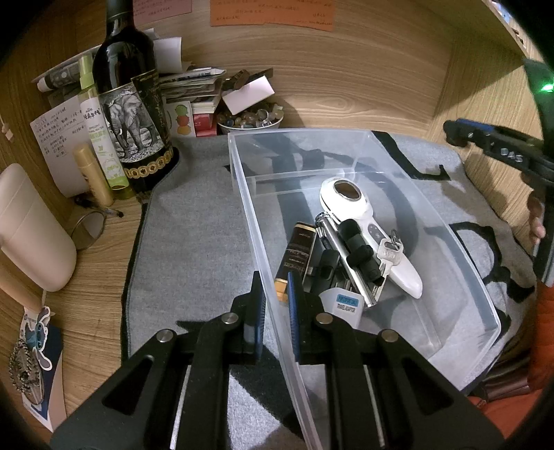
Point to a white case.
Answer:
[31,228]

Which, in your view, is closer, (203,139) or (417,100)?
(203,139)

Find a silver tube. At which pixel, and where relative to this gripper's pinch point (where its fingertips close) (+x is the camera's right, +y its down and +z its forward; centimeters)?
[343, 253], offset (5.9, -0.9, 4.9)

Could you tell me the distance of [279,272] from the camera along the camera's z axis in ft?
0.563

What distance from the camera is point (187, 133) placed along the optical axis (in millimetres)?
258

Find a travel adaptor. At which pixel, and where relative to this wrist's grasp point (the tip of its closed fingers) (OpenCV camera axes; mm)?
(345,305), offset (45, 18, -3)

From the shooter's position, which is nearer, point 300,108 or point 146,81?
point 146,81

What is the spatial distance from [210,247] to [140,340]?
11.3 centimetres

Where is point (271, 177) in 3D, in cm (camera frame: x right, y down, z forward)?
(-0.7, -5.4, 24.2)

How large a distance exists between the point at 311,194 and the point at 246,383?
0.685 feet

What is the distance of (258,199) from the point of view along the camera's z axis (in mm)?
239

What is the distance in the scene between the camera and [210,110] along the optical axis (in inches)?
9.67

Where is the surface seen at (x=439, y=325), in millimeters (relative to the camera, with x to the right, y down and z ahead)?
(164, 103, 149)

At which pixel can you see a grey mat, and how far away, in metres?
[194, 222], 0.214 metres

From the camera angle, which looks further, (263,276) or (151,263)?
(151,263)

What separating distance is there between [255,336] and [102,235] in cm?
26.0

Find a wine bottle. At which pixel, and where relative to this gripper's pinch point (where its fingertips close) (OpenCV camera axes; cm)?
(128,100), offset (-13.8, -14.9, 0.6)

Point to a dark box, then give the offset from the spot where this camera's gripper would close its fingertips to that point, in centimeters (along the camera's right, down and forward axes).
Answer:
(296, 256), offset (1.7, -0.7, 5.0)

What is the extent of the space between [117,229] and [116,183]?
66 millimetres

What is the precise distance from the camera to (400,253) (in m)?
0.175

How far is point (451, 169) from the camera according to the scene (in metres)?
0.336

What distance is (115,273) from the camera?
0.586 ft

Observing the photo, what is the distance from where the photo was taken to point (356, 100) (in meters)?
0.362
